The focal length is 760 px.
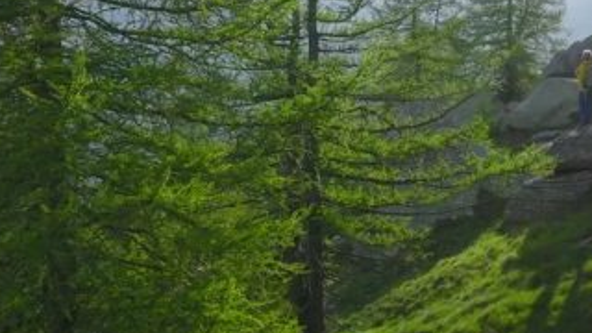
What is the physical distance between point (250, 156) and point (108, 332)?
2408 millimetres

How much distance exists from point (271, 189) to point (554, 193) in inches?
408

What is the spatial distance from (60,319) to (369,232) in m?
7.53

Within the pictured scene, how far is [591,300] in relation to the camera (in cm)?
1202

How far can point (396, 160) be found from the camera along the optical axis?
14.4 metres

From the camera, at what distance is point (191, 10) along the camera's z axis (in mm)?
8426

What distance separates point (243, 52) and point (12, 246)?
3254mm

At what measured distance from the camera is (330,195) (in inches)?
520

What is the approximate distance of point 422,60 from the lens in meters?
14.5

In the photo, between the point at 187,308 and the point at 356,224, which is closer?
the point at 187,308

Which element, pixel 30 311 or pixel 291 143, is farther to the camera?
pixel 291 143

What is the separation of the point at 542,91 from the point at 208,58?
905 inches

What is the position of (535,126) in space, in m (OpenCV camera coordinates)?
(9.06, -1.47, 27.96)

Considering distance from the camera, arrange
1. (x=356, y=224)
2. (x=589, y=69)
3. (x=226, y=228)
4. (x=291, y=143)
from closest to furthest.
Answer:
(x=226, y=228) → (x=291, y=143) → (x=356, y=224) → (x=589, y=69)

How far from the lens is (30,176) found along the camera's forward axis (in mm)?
7435

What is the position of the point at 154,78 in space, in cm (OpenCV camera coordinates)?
(-133, -85, 746)

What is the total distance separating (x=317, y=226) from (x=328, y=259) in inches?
85.1

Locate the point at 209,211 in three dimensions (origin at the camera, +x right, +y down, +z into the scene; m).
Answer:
(-0.91, 0.48, 8.52)

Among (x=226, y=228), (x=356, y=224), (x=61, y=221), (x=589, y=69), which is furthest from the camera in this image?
(x=589, y=69)

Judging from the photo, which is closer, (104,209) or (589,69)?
(104,209)

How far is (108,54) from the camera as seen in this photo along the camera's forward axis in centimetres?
800

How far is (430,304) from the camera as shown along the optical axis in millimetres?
16767

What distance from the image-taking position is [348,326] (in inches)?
718
